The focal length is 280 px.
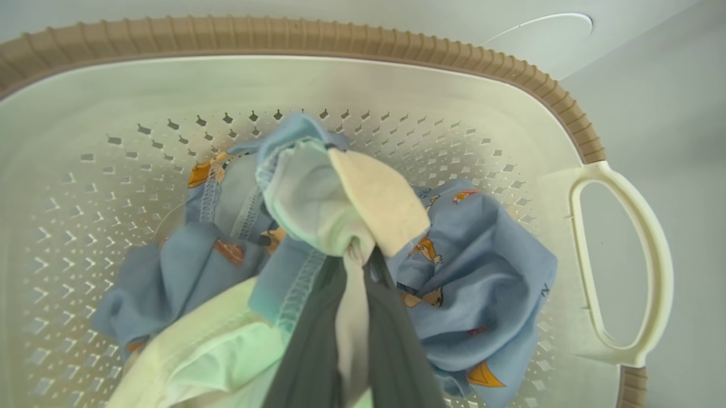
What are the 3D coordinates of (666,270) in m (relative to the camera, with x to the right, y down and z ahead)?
(0.147, 0.036, 0.125)

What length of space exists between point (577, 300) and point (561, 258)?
0.025 meters

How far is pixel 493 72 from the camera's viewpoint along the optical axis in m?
0.126

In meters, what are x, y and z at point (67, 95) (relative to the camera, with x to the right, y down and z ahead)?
(-0.093, -0.032, 0.083)

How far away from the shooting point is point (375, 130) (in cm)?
16.1

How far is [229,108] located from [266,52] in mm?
32

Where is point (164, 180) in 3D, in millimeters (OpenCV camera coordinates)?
(-108, -9, 151)

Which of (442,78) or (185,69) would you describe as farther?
(442,78)

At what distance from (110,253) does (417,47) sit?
0.198m

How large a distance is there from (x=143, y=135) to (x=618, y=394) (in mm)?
262

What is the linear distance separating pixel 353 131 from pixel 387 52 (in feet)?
0.175

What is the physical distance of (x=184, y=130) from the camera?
4.69 inches

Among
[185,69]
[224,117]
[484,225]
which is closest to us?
[185,69]

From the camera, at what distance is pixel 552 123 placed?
0.481 feet

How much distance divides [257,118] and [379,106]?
0.059m

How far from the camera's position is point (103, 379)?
0.145 metres

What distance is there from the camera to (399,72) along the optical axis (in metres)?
0.120

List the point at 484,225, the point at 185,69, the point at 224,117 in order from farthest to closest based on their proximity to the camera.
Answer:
the point at 484,225
the point at 224,117
the point at 185,69

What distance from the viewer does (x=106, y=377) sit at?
147 mm

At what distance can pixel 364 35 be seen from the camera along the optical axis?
101 millimetres

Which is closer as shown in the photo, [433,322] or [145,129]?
[145,129]

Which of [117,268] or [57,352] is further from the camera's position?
[117,268]

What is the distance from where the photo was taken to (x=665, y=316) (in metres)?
0.127
